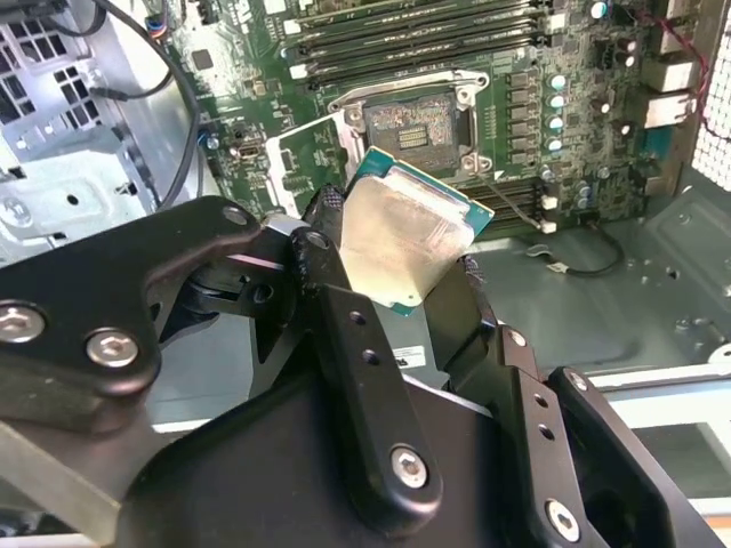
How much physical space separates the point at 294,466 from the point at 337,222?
0.08 meters

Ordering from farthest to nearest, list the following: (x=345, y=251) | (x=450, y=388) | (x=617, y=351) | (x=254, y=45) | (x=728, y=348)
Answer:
1. (x=254, y=45)
2. (x=617, y=351)
3. (x=728, y=348)
4. (x=345, y=251)
5. (x=450, y=388)

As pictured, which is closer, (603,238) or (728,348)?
(728,348)

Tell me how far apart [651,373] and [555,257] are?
4.63 inches

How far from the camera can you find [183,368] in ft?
0.97

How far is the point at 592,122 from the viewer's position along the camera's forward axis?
0.965 ft

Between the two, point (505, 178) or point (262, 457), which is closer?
point (262, 457)

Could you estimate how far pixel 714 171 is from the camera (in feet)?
0.83

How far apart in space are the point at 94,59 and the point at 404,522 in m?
0.34

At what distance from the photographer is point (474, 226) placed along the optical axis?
5.60 inches

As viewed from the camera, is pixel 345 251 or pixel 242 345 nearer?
pixel 345 251

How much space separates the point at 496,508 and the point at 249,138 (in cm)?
28.4

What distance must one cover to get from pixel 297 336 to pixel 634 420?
22.3cm

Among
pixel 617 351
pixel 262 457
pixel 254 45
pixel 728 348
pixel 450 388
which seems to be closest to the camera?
pixel 262 457

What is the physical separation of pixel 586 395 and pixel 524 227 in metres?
0.25

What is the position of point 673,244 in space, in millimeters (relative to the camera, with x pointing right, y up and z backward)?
(181, 16, -262)

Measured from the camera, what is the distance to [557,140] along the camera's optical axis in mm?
295

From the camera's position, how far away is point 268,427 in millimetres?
65

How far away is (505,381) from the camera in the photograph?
9.8cm

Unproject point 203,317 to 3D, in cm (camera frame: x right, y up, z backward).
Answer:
(-3.5, -1.0, -9.9)

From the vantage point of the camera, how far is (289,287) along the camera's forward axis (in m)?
0.11

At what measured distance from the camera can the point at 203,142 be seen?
308 mm

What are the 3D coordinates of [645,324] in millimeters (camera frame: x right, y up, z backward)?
(161, -30, -255)
